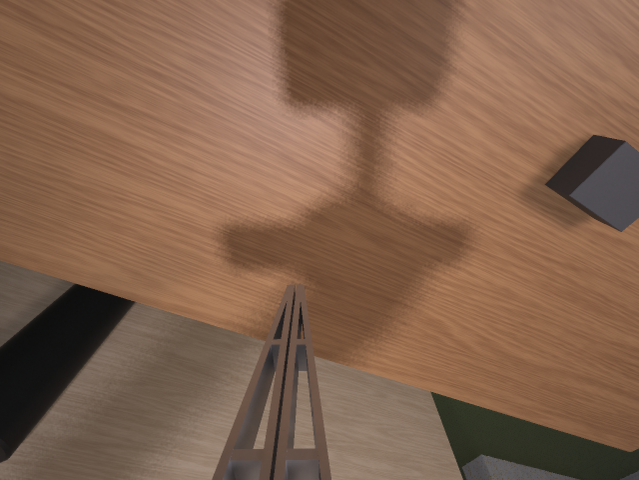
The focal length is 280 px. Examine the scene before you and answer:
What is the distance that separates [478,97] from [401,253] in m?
0.103

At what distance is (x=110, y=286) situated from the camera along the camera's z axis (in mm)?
211

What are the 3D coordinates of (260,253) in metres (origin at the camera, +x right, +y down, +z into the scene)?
(-0.042, 0.010, 0.198)

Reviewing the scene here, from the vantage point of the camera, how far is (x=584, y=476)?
1823 millimetres

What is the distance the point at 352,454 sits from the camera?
0.488 metres

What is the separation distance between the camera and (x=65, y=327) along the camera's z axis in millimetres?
375

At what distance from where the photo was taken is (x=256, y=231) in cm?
18.9

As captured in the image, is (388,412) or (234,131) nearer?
(234,131)

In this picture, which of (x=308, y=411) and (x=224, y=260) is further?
(x=308, y=411)

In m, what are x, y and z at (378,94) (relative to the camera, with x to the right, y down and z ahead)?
(0.032, -0.078, 0.150)

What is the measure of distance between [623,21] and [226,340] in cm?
61.8

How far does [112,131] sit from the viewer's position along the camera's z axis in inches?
6.17

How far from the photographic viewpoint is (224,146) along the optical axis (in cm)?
16.2

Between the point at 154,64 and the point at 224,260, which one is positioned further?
the point at 224,260

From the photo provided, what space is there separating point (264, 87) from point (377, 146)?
2.76 inches

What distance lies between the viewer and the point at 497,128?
0.522 feet

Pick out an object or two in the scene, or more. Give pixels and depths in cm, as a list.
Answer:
- block [602, 181]: 15.5 cm

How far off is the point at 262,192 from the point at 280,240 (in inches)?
1.41
